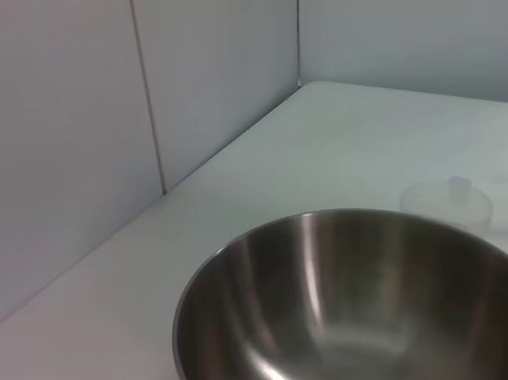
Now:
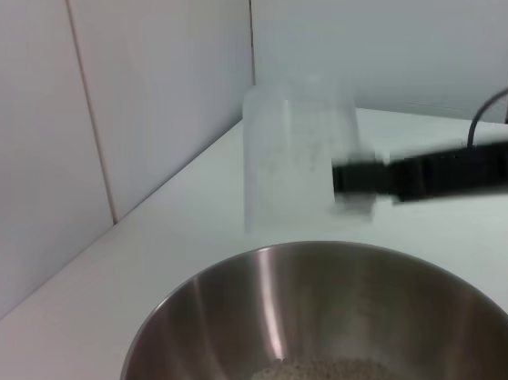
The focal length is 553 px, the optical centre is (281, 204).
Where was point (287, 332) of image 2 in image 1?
[325, 290]
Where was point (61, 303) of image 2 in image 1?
[119, 261]
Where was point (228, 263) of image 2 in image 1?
[273, 224]
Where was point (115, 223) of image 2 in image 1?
[164, 193]
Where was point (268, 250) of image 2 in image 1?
[310, 215]
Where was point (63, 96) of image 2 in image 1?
[124, 73]
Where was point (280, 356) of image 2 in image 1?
[319, 312]
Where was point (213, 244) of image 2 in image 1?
[256, 213]
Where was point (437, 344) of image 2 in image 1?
[465, 303]
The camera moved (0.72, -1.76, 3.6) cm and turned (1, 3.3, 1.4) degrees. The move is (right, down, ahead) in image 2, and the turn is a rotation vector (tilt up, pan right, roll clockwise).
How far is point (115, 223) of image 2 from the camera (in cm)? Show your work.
Same point in image 1: (164, 193)
Lens distortion: small
Corrected for the turn = (164, 193) rotated by (-1, -3.3, -1.4) degrees = (130, 206)
Disparity in y = 206 − 223 = -17 px
Pixels from centre = 206 − 204 = 2 px
Depth = (focal length × move down − pixels from centre × move ahead) ÷ disparity = (553 × (-1.76) − 2 × 3.6) ÷ (-17) = (-973.28 − 7.2) ÷ (-17) = -980.48 ÷ (-17) = 57.7 cm
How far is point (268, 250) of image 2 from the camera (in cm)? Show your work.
Same point in image 1: (310, 215)
Lens distortion: small
Corrected for the turn = (310, 215) rotated by (-1, -3.3, -1.4) degrees = (279, 224)
Disparity in y = 224 − 250 = -26 px
Pixels from centre = 224 − 204 = 20 px
Depth = (focal length × move down − pixels from centre × move ahead) ÷ disparity = (553 × (-1.76) − 20 × 3.6) ÷ (-26) = (-973.28 − 72) ÷ (-26) = -1045.28 ÷ (-26) = 40.2 cm
